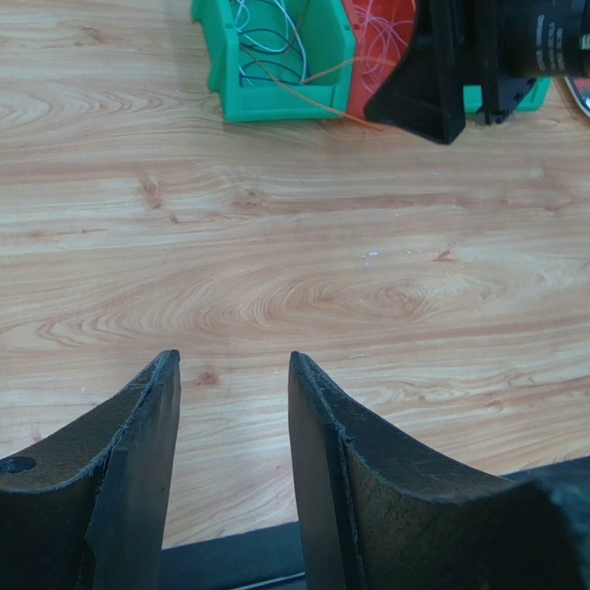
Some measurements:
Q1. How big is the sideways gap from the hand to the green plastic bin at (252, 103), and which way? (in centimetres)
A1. Right by 1.2 centimetres

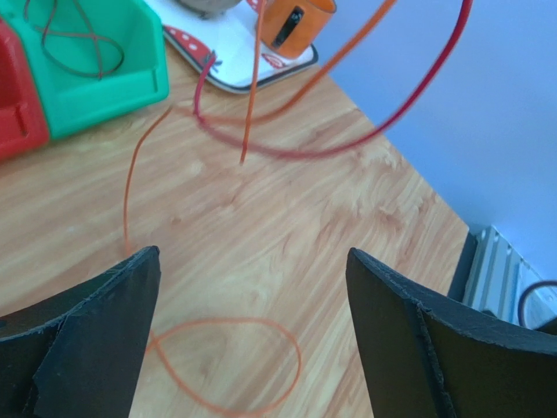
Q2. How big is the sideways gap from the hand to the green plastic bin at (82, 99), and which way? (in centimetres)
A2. Left by 12.6 centimetres

